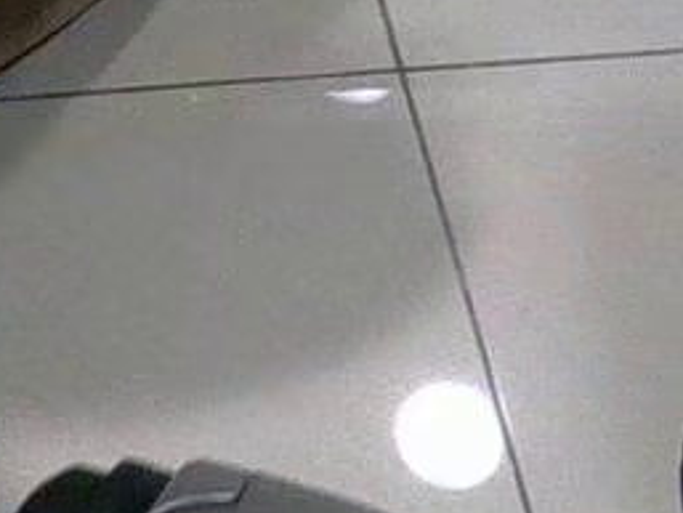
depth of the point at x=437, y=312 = 54.6 cm.
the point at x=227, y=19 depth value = 63.6 cm.
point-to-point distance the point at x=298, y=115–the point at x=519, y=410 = 20.5 cm.
